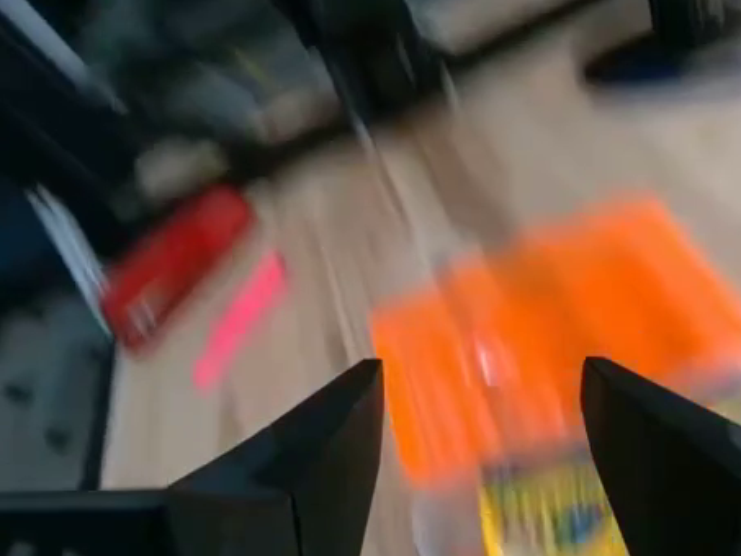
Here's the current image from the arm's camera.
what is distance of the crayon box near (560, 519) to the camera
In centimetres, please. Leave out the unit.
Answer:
29
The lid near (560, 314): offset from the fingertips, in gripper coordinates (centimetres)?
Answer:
right by 7, down by 9, forward by 24
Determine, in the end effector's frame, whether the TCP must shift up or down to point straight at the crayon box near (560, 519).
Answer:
down
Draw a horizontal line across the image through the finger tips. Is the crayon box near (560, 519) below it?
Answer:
yes
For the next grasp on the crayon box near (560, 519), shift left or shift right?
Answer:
right
